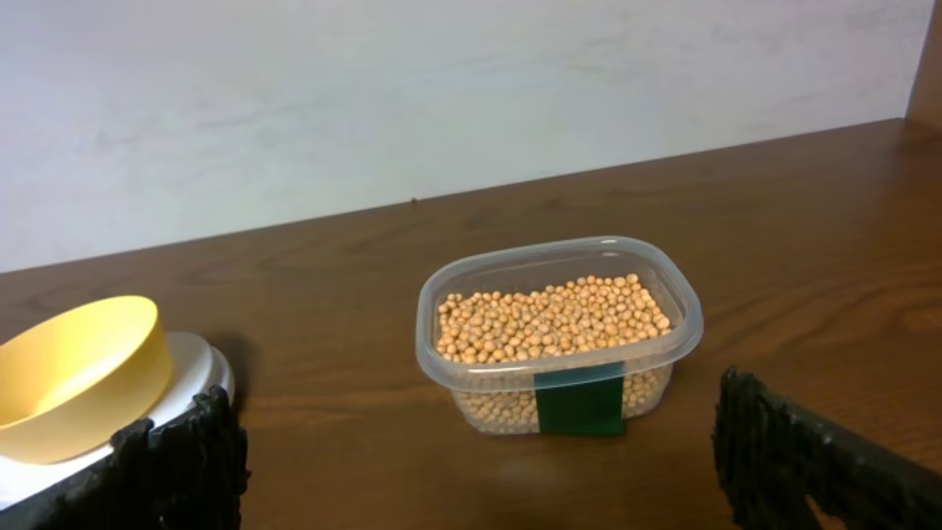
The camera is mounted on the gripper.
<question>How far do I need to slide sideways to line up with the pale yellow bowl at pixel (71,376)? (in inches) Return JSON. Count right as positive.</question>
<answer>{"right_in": -11.0}</answer>
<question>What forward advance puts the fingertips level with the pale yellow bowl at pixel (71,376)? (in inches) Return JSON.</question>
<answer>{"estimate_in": 7.8}</answer>
